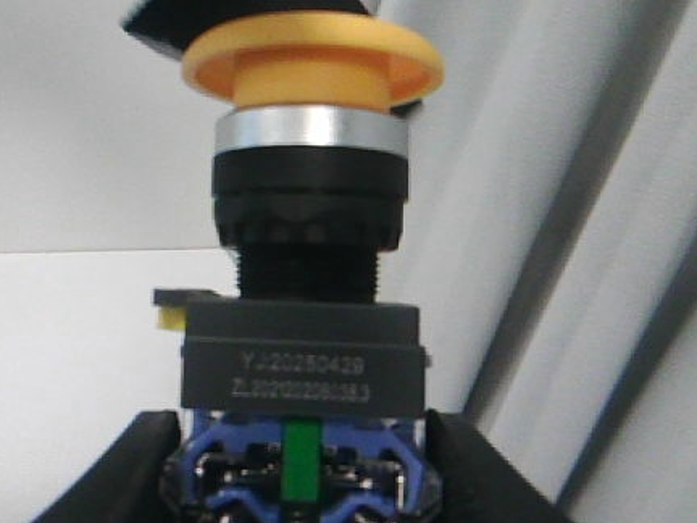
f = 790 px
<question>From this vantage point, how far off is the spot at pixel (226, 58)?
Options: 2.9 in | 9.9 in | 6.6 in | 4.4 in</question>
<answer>4.4 in</answer>
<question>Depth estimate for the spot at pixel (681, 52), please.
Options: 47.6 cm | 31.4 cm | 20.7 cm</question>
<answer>47.6 cm</answer>
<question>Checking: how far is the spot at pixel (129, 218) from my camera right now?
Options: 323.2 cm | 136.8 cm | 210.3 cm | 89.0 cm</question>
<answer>89.0 cm</answer>
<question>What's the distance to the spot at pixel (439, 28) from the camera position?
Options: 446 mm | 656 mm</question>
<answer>656 mm</answer>
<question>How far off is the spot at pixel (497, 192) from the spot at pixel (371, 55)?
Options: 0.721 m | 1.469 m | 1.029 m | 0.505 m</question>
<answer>0.505 m</answer>
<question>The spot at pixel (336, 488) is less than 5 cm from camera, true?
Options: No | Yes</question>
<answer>No</answer>
